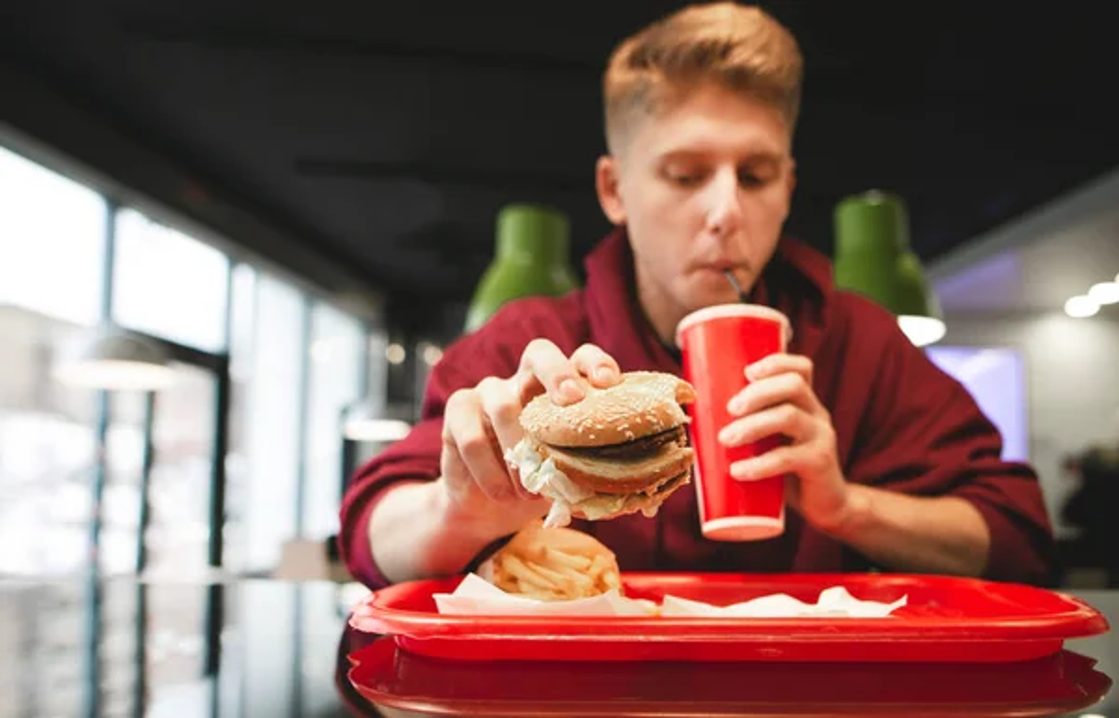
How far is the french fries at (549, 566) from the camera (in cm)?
104.7
